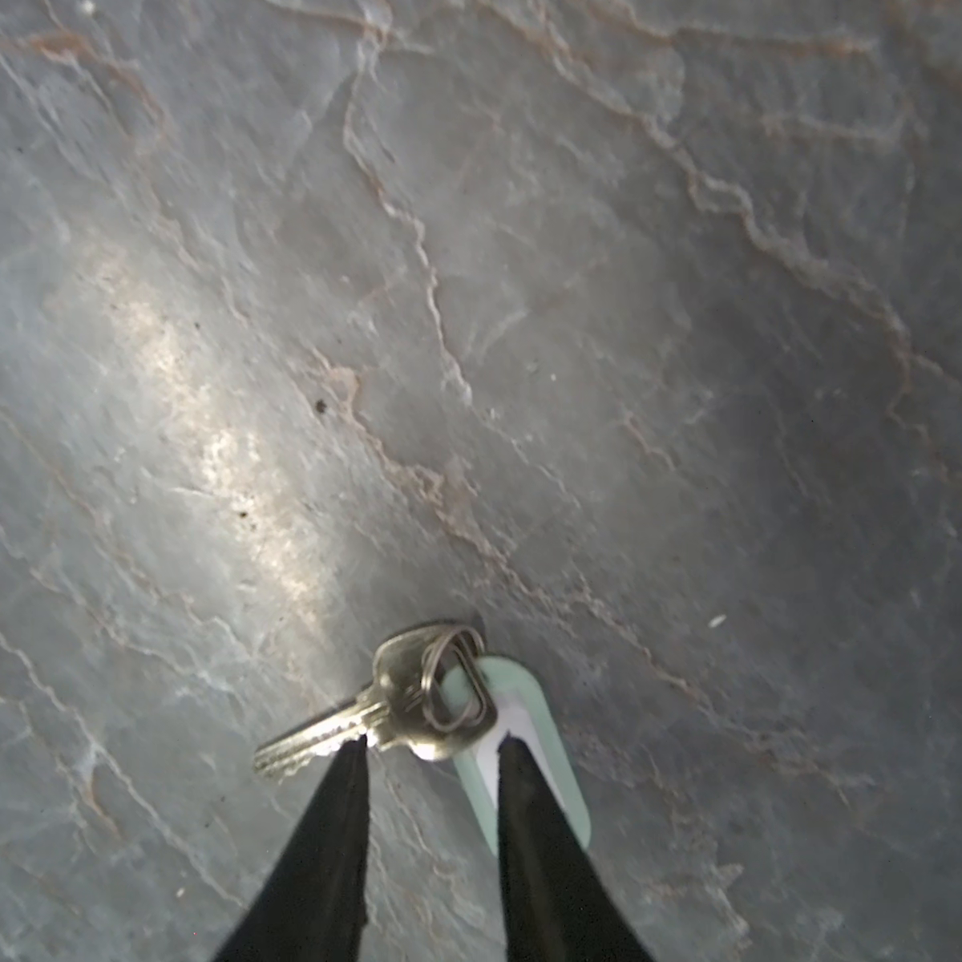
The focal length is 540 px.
**On the horizontal interval spanning the centers of the keys at pixel (386, 707) and the pale white tag at pixel (536, 751), which end, right or left, is the pale white tag at pixel (536, 751) at?**
right

**If a robot mixed up left and right and fetched what it thought was the left one of the keys at pixel (386, 707) and the pale white tag at pixel (536, 751) in this image, which would it bring, the keys at pixel (386, 707) or the pale white tag at pixel (536, 751)?**
the pale white tag

